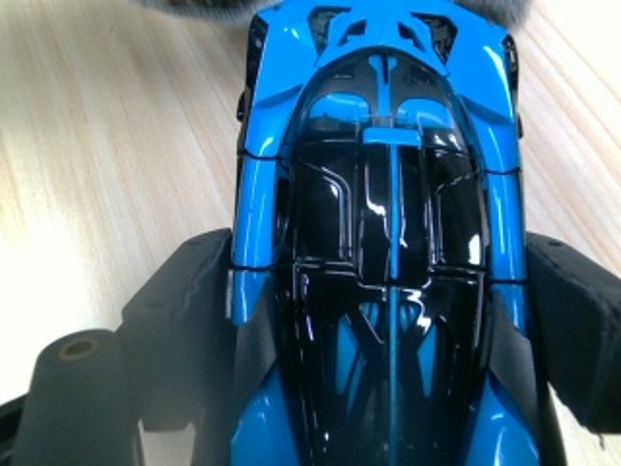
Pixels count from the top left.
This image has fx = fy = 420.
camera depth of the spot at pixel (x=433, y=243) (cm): 7.5
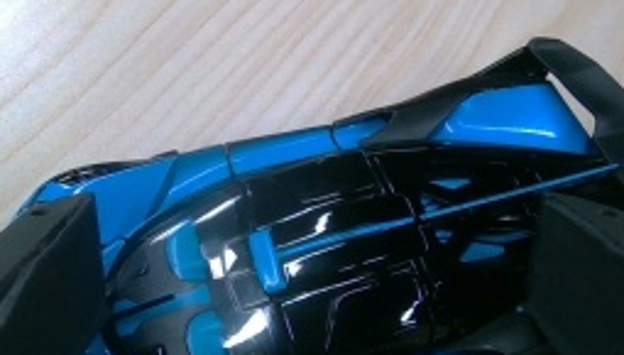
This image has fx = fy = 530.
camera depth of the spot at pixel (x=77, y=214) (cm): 7.9
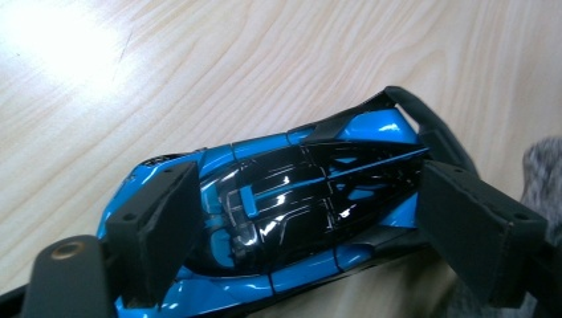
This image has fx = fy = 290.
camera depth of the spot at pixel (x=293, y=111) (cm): 16.2
